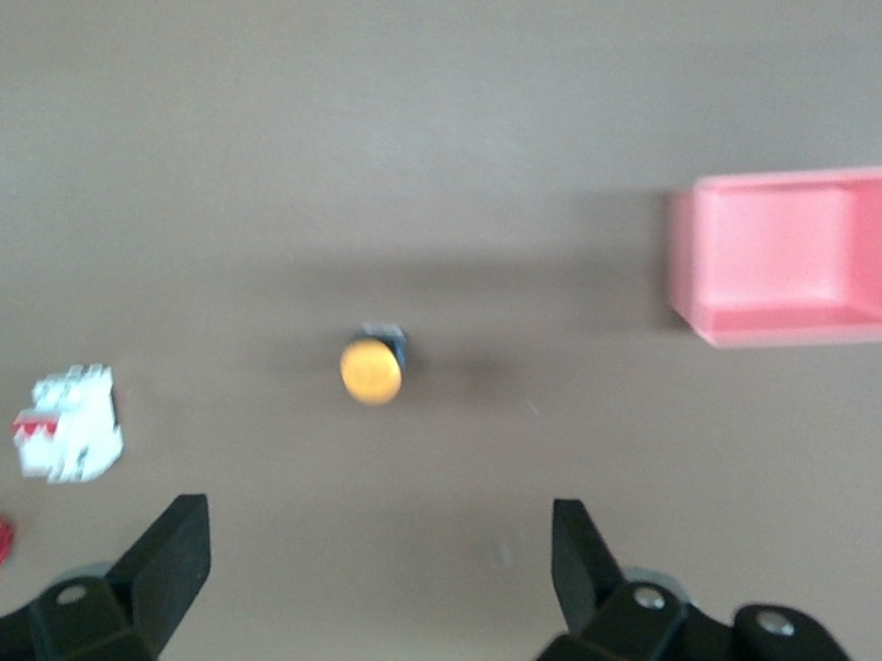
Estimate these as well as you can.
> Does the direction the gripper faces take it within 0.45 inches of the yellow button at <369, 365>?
Nope.
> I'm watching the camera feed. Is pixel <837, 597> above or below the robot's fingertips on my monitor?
Below.
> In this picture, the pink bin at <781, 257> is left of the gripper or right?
Right.
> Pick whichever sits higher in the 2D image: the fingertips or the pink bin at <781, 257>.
The pink bin at <781, 257>.
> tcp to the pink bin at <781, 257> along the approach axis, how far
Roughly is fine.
11 inches.
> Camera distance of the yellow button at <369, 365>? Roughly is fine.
16 inches.
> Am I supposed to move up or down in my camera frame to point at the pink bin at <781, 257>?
Up.
